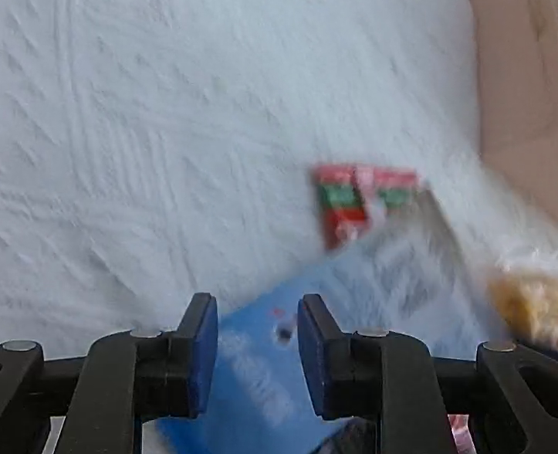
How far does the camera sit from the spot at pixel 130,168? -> 7.8 inches
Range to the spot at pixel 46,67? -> 7.5 inches
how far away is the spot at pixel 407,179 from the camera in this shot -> 10.9 inches
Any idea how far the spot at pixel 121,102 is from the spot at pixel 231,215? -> 2.4 inches
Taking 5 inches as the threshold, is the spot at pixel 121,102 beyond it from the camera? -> yes
